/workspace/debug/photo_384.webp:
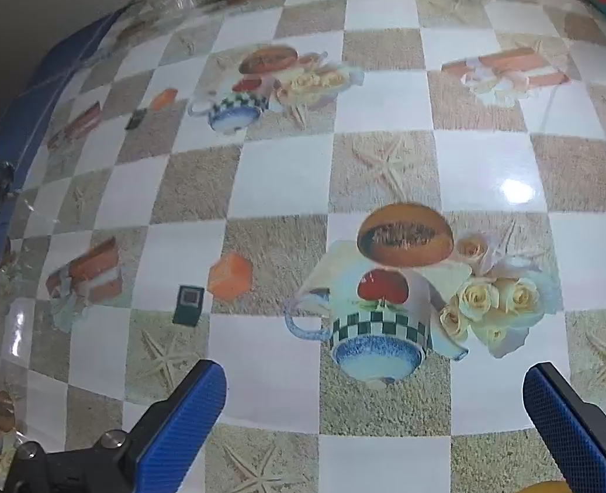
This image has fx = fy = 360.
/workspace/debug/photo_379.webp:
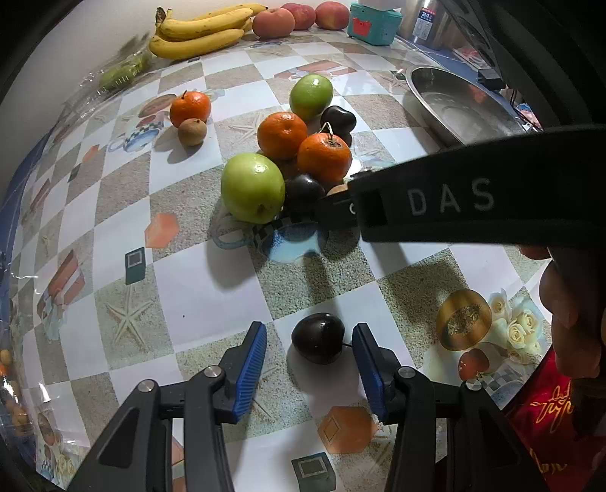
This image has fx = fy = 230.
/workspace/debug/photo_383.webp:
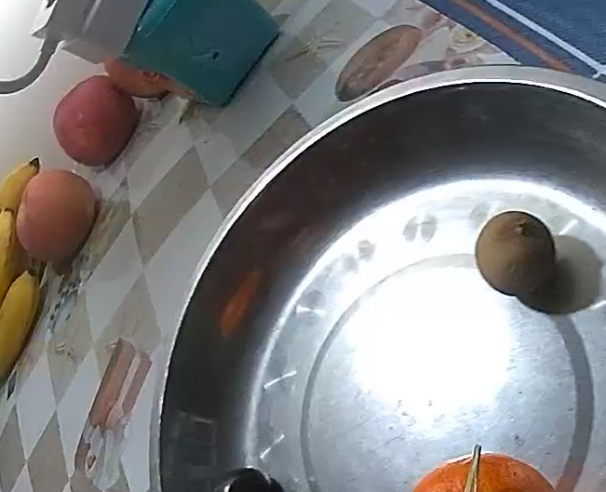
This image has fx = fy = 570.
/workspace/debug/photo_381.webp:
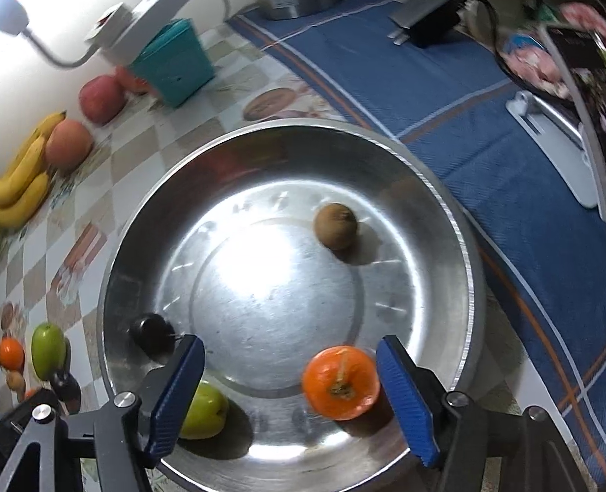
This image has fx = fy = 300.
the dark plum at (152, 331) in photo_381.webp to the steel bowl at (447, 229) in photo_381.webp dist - 18.6 cm.
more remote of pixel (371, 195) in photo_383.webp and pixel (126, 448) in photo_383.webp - Pixel (126, 448) in photo_383.webp.
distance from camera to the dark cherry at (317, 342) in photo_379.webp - 11.1 cm.
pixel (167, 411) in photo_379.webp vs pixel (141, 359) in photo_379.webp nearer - Pixel (167, 411) in photo_379.webp.
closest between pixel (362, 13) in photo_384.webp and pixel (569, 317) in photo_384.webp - Pixel (569, 317) in photo_384.webp.
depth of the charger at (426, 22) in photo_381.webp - 22.2 cm.
